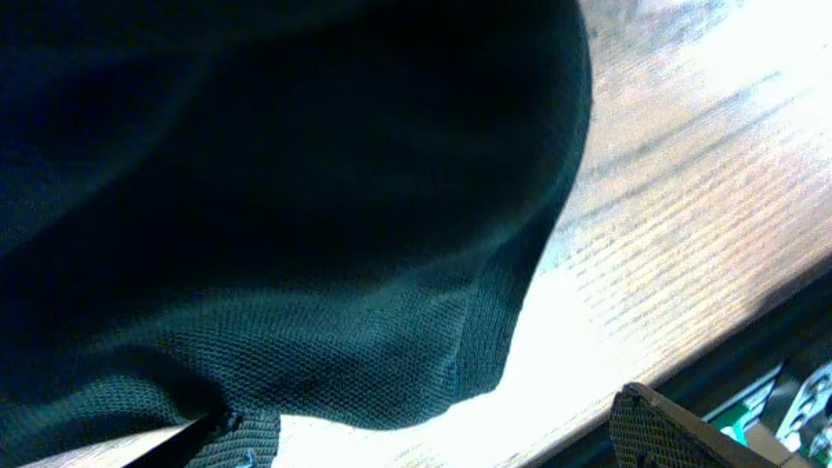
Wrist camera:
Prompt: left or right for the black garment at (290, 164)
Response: left

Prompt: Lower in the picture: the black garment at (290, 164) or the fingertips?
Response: the fingertips

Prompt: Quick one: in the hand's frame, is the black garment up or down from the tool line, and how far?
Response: up 5.4 cm

